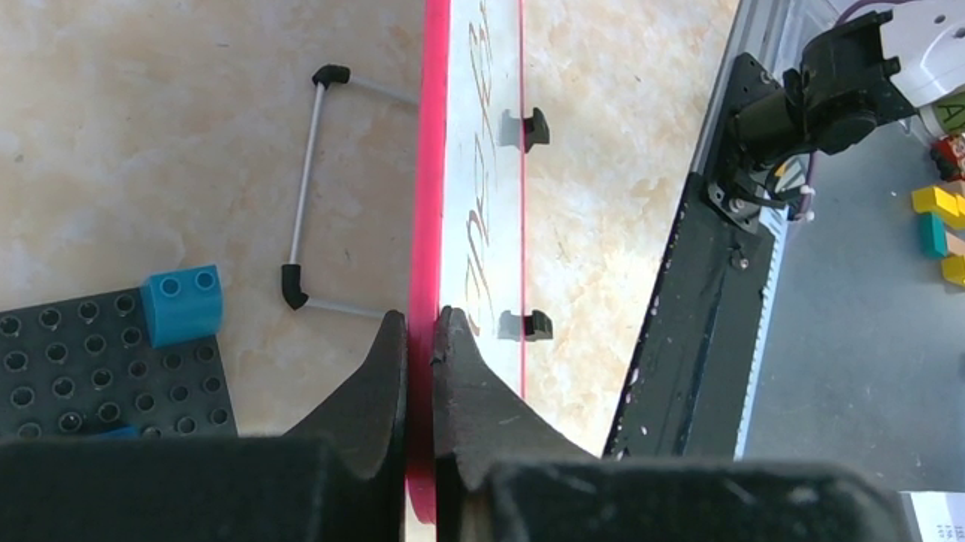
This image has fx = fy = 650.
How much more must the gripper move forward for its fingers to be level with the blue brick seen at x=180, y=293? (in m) ~0.092 m.
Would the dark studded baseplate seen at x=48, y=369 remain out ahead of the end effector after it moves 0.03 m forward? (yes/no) Yes.
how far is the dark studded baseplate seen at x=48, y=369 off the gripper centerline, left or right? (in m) Left by 0.171 m.
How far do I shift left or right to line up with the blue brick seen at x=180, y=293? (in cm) Left by 11.4 cm.
